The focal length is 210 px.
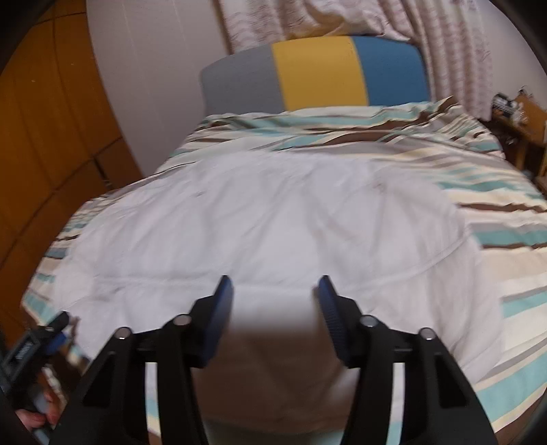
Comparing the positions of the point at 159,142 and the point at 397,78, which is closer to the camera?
the point at 397,78

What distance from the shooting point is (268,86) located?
787mm

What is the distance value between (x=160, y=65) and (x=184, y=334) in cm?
156.5

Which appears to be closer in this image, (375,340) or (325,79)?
(375,340)

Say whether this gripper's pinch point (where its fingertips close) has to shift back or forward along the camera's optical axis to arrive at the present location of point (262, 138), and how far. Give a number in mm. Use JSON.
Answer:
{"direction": "forward", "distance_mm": 431}

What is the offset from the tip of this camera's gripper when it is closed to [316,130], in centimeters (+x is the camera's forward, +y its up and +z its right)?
(61.7, 41.5, 16.4)

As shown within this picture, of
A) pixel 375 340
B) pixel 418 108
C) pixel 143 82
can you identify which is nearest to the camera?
pixel 375 340

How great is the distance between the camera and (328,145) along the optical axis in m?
0.417

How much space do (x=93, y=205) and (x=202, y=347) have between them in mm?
803

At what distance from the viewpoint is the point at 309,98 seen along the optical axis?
79.2 centimetres

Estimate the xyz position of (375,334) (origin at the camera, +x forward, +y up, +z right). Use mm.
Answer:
(63, -38, 37)

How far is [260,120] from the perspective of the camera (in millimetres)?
813

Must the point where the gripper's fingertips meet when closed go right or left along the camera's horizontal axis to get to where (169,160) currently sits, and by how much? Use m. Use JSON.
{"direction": "left", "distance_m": 0.363}

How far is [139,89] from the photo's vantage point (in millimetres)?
1034

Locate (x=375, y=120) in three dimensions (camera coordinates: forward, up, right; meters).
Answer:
(0.740, 0.460, 0.432)

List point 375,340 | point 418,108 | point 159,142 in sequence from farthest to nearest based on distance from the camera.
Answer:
point 159,142
point 418,108
point 375,340

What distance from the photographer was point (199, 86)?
1.048 metres

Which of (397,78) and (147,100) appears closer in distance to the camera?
(397,78)

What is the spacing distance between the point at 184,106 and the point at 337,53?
995mm

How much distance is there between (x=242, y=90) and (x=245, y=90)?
0.055 ft

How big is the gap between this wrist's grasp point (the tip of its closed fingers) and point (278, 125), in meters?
0.811

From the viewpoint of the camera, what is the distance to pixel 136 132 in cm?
128.2

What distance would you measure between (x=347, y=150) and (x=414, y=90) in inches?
31.99

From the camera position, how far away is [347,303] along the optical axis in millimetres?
86

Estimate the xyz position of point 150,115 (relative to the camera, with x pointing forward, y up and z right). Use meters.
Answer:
(1.188, 0.822, -0.894)

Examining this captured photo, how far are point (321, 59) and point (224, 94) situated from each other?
0.474m

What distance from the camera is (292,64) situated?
72.5 centimetres
